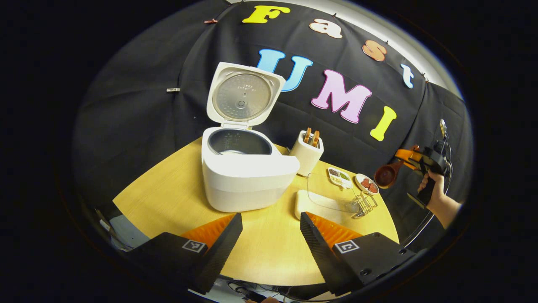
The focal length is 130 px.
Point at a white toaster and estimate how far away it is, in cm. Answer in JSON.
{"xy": [307, 152], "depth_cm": 54.0}
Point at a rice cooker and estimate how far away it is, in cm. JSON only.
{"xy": [241, 177], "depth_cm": 24.2}
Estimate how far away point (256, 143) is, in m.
0.486
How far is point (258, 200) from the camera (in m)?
0.316
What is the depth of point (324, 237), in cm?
8.4
